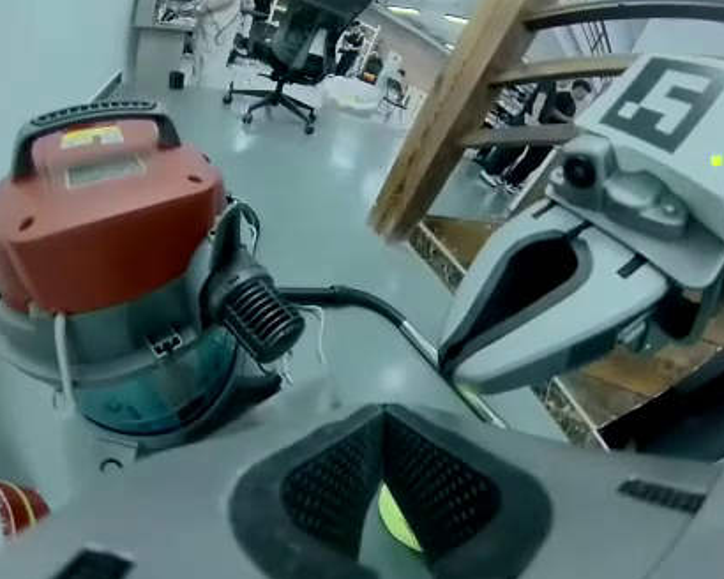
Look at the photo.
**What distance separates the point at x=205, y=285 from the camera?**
190 mm or so.

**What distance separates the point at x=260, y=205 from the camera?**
911 mm or so.

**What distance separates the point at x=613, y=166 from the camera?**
89 mm or so.

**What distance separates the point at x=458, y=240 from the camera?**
941 mm or so.

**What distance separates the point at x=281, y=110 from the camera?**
1816 mm or so.

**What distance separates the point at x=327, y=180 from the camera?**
1244 mm or so.

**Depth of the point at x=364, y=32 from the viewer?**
Approximately 4166 mm.

